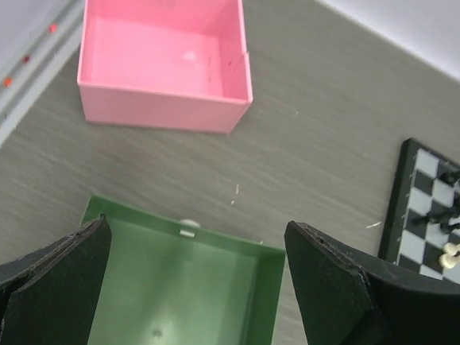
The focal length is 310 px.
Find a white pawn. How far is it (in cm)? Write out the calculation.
Location: (448, 260)
Edge pixels: (449, 242), (449, 268)
Size in the image = 268 - 242 = 26 px
Actual size ≈ 3.2 cm
Distance = focal length × actual size / size in the image = 310 × 3.2 / 26 = 38.2 cm
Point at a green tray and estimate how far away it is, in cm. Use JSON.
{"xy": [188, 300], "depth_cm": 31.2}
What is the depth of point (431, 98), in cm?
49.3
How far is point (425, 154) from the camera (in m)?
0.43
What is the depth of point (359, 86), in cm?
46.3
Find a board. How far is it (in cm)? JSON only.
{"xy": [413, 242], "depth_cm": 38.2}
